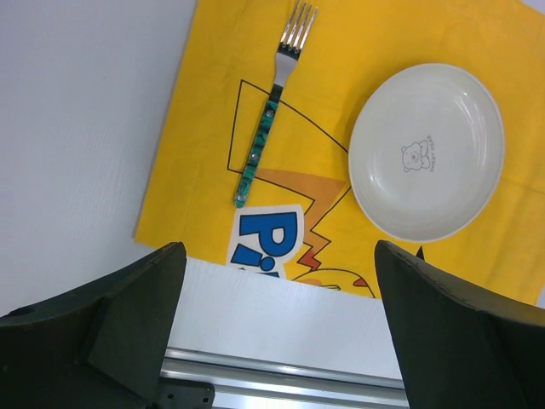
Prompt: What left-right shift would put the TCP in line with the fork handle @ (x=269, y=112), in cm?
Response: Left 1.1 cm

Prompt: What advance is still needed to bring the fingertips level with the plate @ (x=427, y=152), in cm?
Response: 22.1 cm

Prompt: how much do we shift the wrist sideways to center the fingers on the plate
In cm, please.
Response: Right 17.5 cm

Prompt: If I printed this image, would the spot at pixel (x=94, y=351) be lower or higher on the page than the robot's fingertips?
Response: Lower

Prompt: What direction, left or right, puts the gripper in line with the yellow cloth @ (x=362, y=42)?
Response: Right

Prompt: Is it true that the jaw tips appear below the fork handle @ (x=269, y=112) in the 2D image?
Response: Yes

